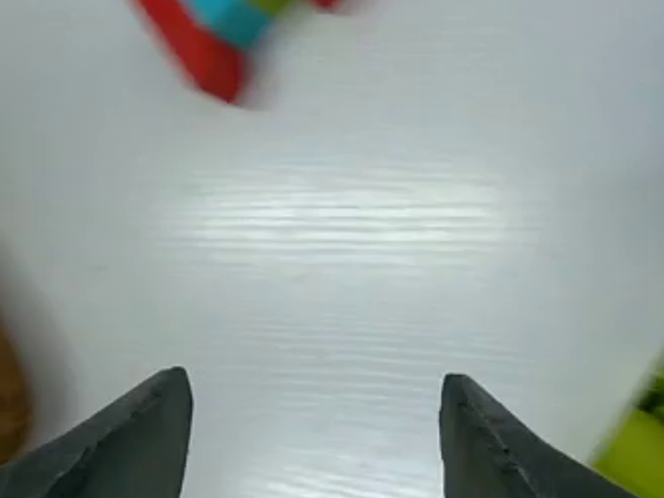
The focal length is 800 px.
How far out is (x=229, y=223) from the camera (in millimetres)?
352

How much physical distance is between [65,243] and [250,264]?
0.104 metres

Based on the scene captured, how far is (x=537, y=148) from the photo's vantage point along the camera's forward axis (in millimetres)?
300

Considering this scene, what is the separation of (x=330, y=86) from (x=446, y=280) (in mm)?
96

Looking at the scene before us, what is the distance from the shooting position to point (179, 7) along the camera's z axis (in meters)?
0.333

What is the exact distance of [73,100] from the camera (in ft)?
1.292

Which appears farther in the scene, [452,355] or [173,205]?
[173,205]

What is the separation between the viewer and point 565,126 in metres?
0.296

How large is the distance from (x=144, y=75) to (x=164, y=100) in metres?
0.017

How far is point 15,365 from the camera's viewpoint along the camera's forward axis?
1.279 ft

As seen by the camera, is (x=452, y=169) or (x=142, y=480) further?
(x=452, y=169)

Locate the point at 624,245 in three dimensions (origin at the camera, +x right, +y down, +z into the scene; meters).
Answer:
(0.105, -0.001, 0.284)

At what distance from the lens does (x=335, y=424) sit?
324 millimetres

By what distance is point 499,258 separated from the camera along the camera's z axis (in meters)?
0.302

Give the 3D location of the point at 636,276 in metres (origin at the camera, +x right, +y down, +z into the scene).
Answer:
(0.109, 0.010, 0.282)

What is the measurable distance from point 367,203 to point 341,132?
0.106 ft

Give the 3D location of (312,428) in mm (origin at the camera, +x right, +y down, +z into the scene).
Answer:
(-8, 75, 329)

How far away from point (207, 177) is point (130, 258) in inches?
2.16

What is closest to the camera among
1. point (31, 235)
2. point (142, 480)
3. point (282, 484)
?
point (142, 480)

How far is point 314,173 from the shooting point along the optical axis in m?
0.337

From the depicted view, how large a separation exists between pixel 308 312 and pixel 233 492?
87mm

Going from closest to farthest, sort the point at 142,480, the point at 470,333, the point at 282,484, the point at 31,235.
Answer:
the point at 142,480, the point at 470,333, the point at 282,484, the point at 31,235
